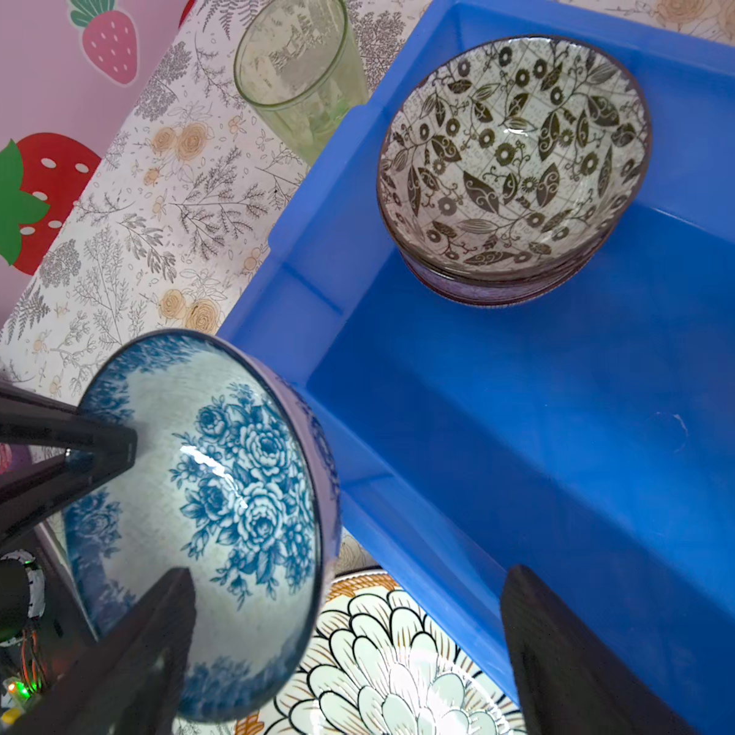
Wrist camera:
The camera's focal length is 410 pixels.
Relative to my fingers, the glossy floral bowl at 516,141 is on my right.
In this image, the blue-patterned bowl at 222,503 sits on the gripper's left.
The remaining forward travel before the fingers are even with the glossy floral bowl at 516,141 is 7.8 in.
